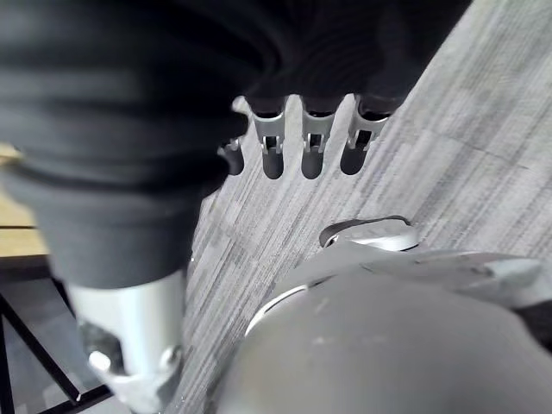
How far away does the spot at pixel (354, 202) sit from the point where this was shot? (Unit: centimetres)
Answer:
62
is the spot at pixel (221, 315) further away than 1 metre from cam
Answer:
No
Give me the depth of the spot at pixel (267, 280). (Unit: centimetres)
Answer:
72
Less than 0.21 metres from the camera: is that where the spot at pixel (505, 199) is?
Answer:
No
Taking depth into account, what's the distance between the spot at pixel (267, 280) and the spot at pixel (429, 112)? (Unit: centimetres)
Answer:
55
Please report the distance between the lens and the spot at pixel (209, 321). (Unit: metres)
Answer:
0.82
